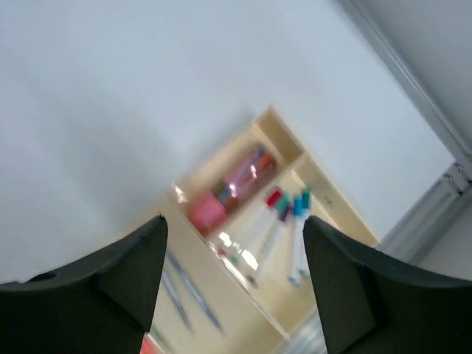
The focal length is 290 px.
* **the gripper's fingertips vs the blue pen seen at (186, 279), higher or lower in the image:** higher
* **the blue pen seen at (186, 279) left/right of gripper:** left
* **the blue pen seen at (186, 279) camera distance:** 15 inches
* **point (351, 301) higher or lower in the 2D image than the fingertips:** lower
